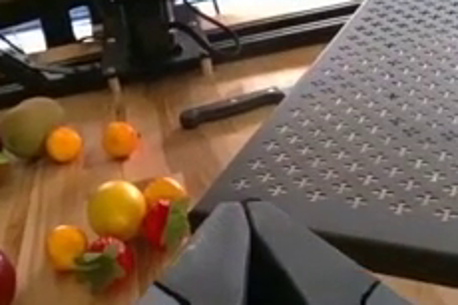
I'm curious how wide the red strawberry located at (x=106, y=264) is. (Unit: centimeters)
=> 3.5 centimeters
How far off is the red strawberry located at (x=106, y=264) from whoever took this picture (centimeters)?
=> 42.1 centimeters
